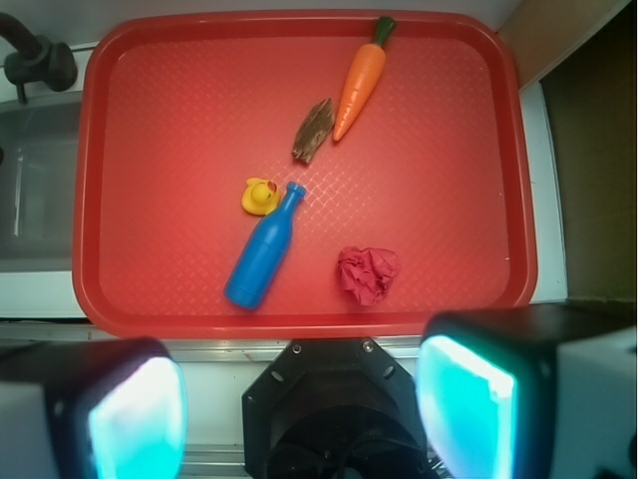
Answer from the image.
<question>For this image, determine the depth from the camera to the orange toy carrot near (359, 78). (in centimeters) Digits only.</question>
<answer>29.3</answer>
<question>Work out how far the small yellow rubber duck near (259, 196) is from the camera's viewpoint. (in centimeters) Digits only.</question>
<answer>27.3</answer>
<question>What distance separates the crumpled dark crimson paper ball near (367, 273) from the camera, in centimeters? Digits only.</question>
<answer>25.3</answer>
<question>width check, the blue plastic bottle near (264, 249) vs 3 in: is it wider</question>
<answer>Nope.</answer>
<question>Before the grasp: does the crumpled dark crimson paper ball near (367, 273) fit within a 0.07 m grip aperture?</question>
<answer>Yep.</answer>
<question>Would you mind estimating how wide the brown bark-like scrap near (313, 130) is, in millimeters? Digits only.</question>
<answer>25</answer>
